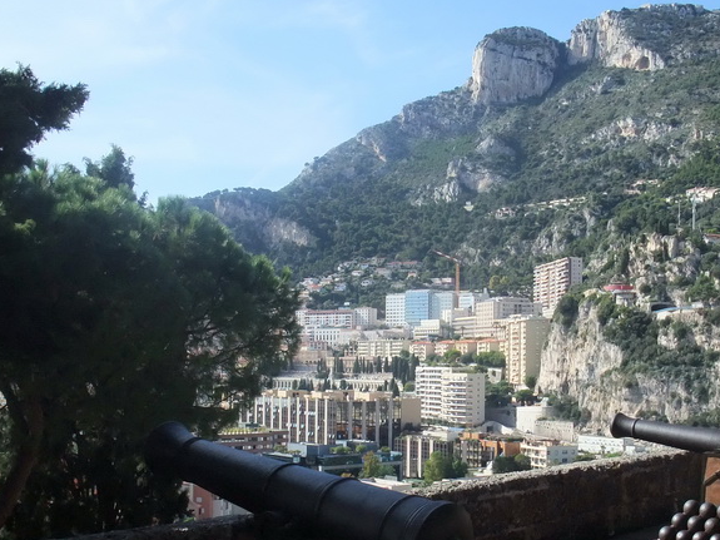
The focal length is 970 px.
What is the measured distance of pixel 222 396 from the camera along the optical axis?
12.5 metres

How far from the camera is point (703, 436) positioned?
23.7 ft

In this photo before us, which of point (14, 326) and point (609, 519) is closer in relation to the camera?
point (14, 326)

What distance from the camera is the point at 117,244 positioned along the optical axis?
8382mm

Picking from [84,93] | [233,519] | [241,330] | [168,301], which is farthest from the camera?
[241,330]

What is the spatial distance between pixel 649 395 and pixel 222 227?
62264 mm

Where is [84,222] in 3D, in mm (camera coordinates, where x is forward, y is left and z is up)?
(8100, 2226, 373)

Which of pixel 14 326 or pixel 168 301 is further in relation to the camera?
pixel 168 301

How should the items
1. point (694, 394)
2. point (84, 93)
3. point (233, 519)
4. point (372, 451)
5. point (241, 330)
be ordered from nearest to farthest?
point (233, 519) < point (84, 93) < point (241, 330) < point (372, 451) < point (694, 394)

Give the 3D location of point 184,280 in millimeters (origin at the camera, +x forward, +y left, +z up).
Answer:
(11922, 2109, -136)

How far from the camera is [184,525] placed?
4785 millimetres

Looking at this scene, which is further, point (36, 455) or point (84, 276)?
point (36, 455)

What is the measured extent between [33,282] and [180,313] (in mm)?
3825

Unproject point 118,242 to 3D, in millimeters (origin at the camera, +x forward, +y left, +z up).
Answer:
(8480, 2053, 223)

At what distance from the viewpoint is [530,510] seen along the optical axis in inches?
277

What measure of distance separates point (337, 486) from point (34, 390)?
5866 mm

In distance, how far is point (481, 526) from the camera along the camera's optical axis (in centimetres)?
653

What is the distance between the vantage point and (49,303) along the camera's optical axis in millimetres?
6780

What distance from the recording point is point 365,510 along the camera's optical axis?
353 cm

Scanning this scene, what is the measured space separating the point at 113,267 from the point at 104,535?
13.1 ft

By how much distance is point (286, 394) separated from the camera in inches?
2369

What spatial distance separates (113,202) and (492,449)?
141 ft

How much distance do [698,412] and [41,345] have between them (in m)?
60.3
